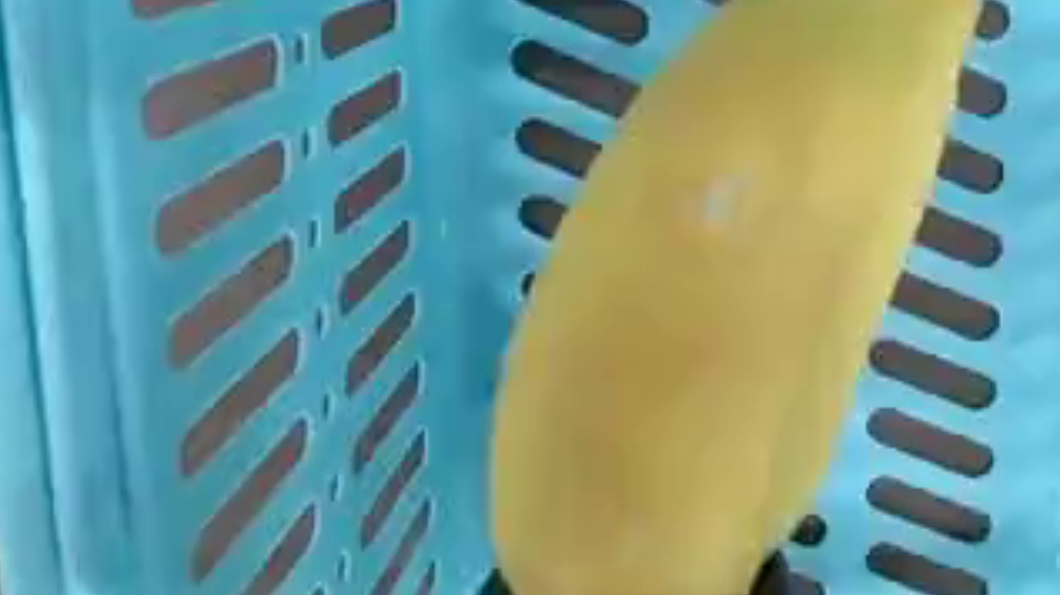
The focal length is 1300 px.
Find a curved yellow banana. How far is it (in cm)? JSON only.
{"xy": [710, 295], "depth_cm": 13.1}
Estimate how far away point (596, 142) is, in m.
0.30
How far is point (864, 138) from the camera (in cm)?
13.9
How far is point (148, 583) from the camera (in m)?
0.18
